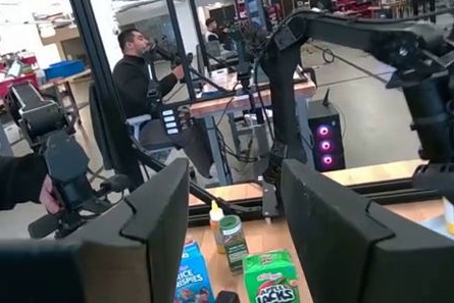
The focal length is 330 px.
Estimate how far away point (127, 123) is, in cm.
79.3
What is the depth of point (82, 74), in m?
4.851
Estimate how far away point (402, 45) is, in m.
0.458
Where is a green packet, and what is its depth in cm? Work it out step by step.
Pixel: (268, 267)
Edges: (243, 280), (296, 275)
Size in the image = sqrt((296 - 243)^2 + (280 - 275)^2) = 53 px
Physical size: about 7.6 cm
Depth = focal length * physical size / size in the image = 330 * 7.6 / 53 = 47.3 cm
